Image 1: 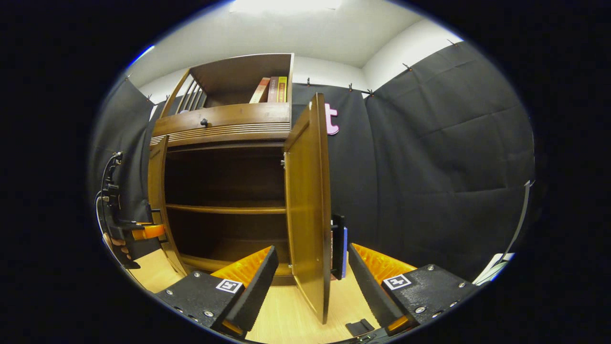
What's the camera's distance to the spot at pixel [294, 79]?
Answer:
approximately 119.5cm
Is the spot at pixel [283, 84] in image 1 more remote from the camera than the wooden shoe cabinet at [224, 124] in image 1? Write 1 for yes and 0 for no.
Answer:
1
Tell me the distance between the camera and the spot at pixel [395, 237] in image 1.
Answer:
approximately 83.1cm
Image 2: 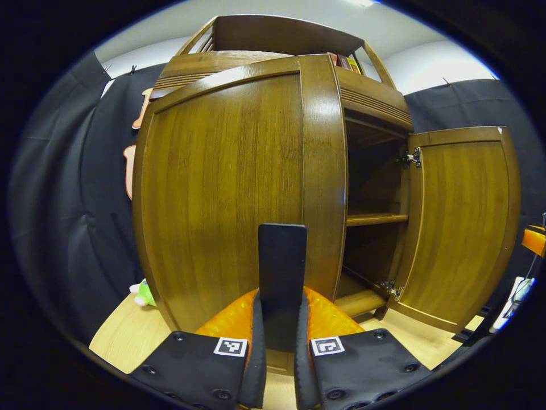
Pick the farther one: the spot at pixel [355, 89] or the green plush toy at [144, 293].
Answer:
the green plush toy at [144, 293]
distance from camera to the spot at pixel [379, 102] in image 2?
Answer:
approximately 9.8cm
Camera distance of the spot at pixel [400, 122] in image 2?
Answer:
approximately 10.2cm
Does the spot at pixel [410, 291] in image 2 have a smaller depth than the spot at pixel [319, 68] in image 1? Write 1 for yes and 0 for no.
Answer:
1
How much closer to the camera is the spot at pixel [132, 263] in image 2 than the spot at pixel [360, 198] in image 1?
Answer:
80.4cm
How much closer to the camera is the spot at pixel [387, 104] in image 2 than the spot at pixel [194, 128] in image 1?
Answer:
30.6cm
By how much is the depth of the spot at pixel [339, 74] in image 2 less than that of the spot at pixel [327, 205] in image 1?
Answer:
8.5cm
